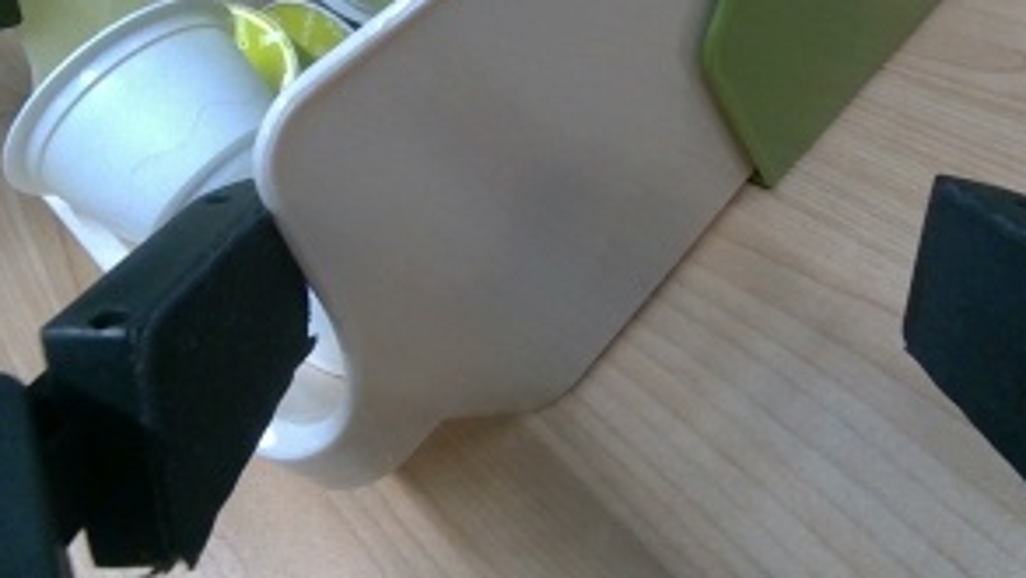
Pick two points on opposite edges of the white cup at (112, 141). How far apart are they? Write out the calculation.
Actual span ~ 5.5 cm
Edge pixels: (28, 192), (244, 62)
Span in the image = sqrt((244 - 28)**2 + (192 - 62)**2) = 252 px
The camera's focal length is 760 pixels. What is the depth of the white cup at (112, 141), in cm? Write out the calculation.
Distance from the camera = focal length * actual span / span in the image = 760 * 5.5 / 252 = 16.6 cm
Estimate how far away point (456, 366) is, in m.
0.125
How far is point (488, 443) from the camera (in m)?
0.169
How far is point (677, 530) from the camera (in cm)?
15.1
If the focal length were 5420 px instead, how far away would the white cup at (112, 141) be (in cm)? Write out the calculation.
Distance from the camera = focal length * actual span / span in the image = 5420 * 5.5 / 252 = 118.3 cm
